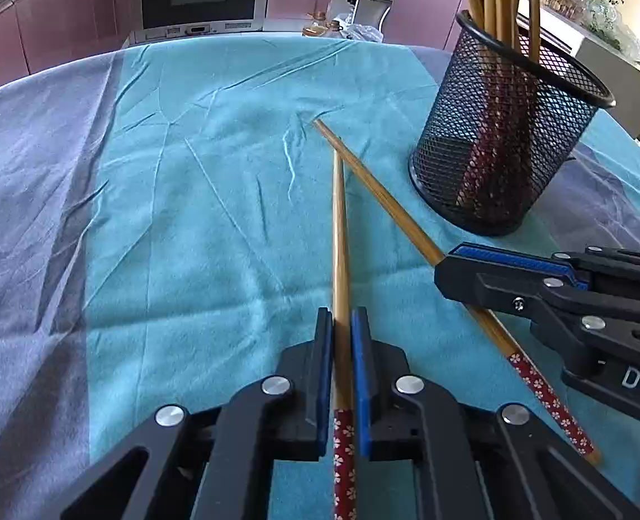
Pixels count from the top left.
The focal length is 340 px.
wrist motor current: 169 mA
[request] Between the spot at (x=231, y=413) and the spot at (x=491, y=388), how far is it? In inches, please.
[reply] approx 4.2 in
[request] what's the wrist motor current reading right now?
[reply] it's reading 169 mA.
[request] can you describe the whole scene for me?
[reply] two black grippers with blue pads are over a table covered in a wrinkled teal and purple-grey cloth. one of them has a chopstick between its jaws, another chopstick lies on the cloth, and more stand in a black mesh holder. behind the table there are pinkish cabinets and part of a white appliance.
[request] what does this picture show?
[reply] a robot gripper is closed around a wooden chopstick on a cloth-covered table, with another chopstick, a second gripper and a black mesh holder nearby.
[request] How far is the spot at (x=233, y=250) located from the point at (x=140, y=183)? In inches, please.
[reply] ~2.5 in
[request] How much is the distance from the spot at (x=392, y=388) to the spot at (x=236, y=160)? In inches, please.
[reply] It's about 5.6 in.
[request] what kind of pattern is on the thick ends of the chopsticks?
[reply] they're dark red with small pale flowers.
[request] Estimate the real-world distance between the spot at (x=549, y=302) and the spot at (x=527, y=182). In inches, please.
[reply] Best guess: 3.3 in.
